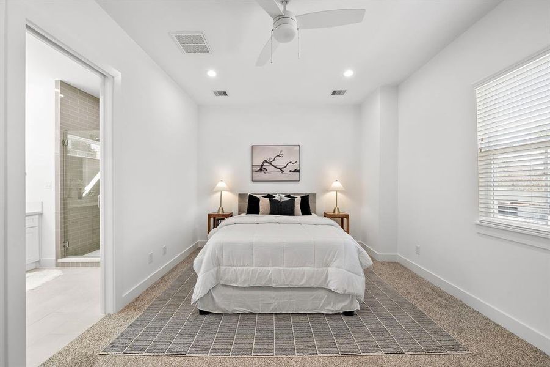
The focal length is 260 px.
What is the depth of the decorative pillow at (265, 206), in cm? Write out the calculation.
Edge pixels: (264, 197), (264, 214)
Actual span ≈ 28.4 cm
Span in the image = 214 − 197 = 17 px
Depth = focal length × actual span / span in the image = 260 × 28.4 / 17 = 434.4 cm
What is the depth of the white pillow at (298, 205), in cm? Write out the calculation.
Edge pixels: (297, 196), (298, 215)
Actual span ≈ 31.4 cm
Span in the image = √((298 − 297)² + (215 − 196)²) = 19 px
Depth = focal length × actual span / span in the image = 260 × 31.4 / 19 = 429.7 cm
